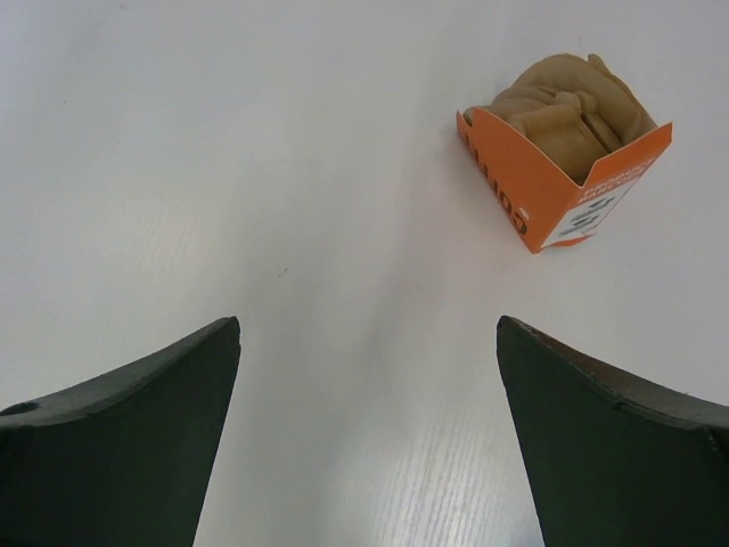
- the point at 116,176 depth (from camera): 365 millimeters
- the point at 15,147 depth (from camera): 373 millimeters
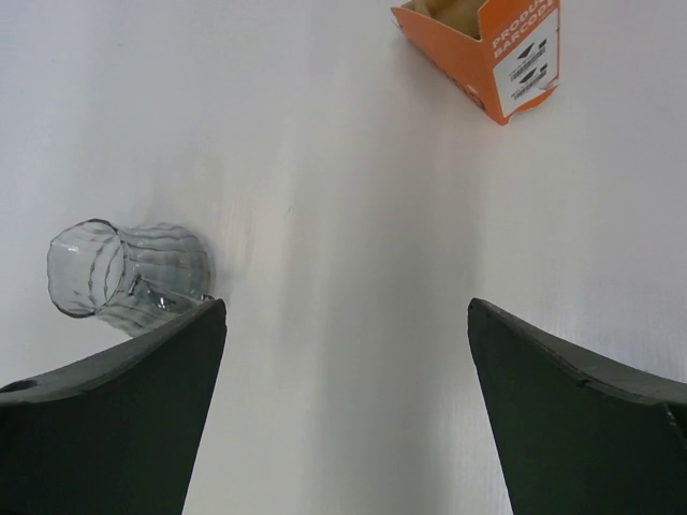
- the point at 379,328 depth (from camera): 332 millimeters
- the point at 662,353 depth (from camera): 273 millimeters
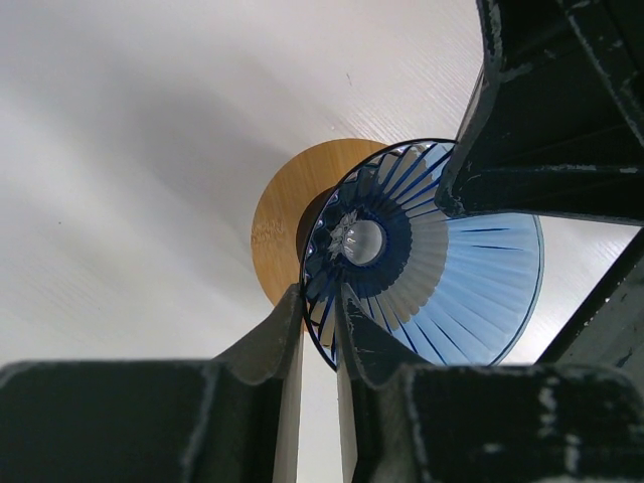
- the point at 434,225 depth (from camera): 182 millimeters
- the point at 189,146 depth (from camera): 310 millimeters
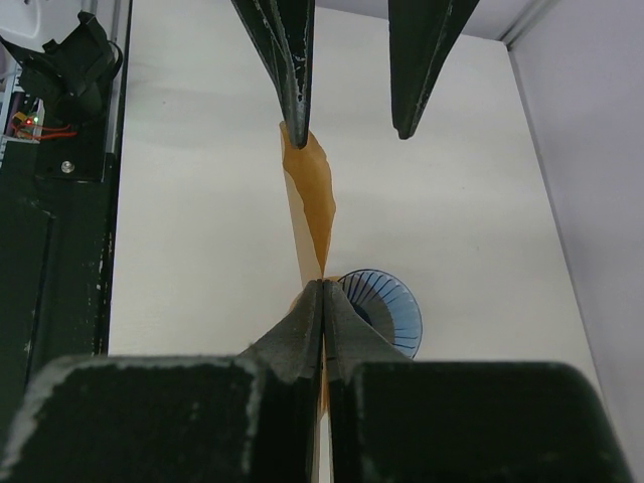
- the point at 507,284 depth (from camera): 617 millimeters
- the point at 493,233 depth (from camera): 639 millimeters
